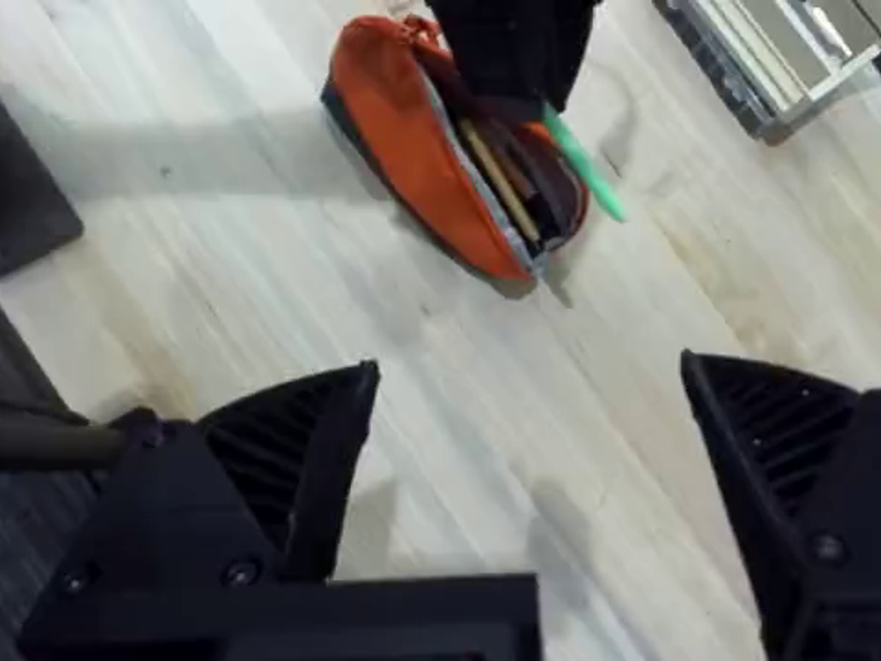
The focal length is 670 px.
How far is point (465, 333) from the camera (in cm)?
52.8
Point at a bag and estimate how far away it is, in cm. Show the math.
Location: (525, 212)
Endpoints: (340, 37), (556, 246)
Size in pixels = sqrt((556 - 340)^2 + (246 - 37)^2) = 301 px
True size: about 22.2 cm
Depth = focal length * true size / size in pixels = 670 * 22.2 / 301 = 49.4 cm
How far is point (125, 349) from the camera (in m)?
0.468
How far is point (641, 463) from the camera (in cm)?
53.8
